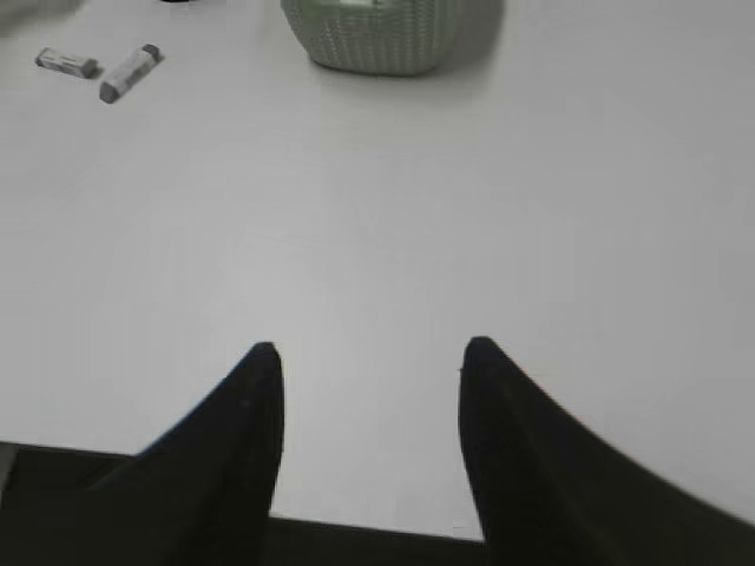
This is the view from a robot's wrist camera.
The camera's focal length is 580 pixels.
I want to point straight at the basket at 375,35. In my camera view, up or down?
In this camera frame, the fingers aim at the basket at 375,35 once they move up.

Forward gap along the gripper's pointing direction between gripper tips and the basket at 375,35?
Only counting the approach direction, the basket at 375,35 is forward of the fingertip plane by 36 centimeters.

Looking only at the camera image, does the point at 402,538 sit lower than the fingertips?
Yes.

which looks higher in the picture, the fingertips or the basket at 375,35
The basket at 375,35 is higher in the picture.

